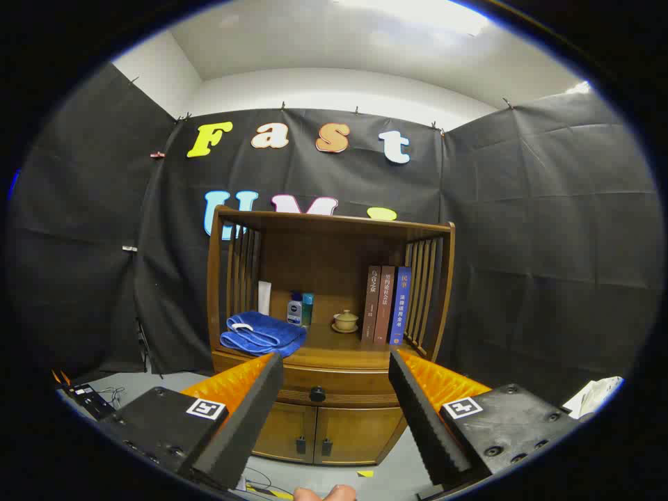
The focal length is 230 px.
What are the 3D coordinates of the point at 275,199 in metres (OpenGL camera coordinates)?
(-0.319, 0.319, -1.181)

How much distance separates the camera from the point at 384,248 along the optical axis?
0.805 m

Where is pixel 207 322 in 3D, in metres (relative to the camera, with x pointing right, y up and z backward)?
(-0.741, -0.469, -1.114)

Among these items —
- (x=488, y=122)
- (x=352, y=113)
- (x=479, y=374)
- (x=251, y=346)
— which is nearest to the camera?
(x=251, y=346)

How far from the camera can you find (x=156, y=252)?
1044mm

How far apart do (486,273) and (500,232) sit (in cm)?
23.4

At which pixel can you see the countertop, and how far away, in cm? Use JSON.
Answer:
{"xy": [333, 341], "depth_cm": 62.2}

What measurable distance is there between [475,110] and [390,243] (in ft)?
6.183

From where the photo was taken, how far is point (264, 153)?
1.210 m

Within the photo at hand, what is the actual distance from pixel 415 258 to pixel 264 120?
137.0 centimetres

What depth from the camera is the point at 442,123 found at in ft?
4.531

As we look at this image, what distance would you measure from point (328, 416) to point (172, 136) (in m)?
1.956

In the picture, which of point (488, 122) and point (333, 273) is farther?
point (488, 122)

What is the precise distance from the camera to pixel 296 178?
1.216 m

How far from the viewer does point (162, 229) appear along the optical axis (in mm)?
1070

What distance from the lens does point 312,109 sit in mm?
1288

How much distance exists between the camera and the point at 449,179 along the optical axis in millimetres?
1209

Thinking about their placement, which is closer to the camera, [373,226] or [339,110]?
[373,226]
